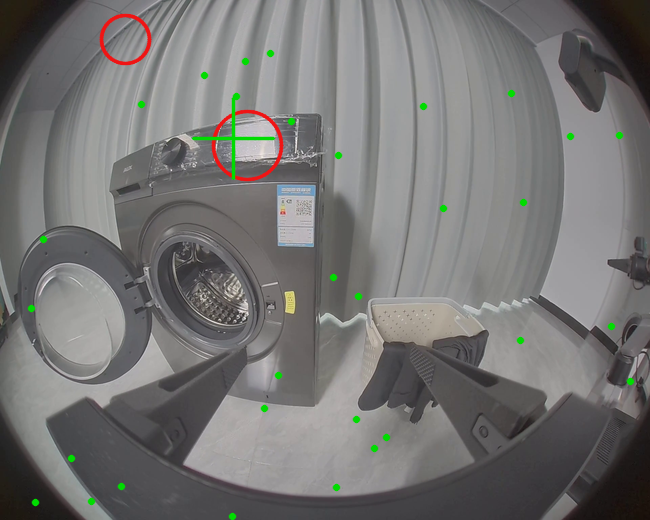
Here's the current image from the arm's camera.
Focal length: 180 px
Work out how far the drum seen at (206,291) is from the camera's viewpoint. About 25.7 inches.
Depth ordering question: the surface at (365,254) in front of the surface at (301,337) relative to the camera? no
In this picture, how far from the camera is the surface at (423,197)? Maybe 31.9 inches.
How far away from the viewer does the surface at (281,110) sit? The surface at (281,110) sits about 25.6 inches away.
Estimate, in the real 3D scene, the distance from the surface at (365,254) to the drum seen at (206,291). Close to 31.3 inches.
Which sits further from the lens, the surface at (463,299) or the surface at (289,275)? The surface at (463,299) sits farther back.
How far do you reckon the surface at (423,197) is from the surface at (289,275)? Somewhere around 32.6 inches.
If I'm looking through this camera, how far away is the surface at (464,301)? Around 39.1 inches.
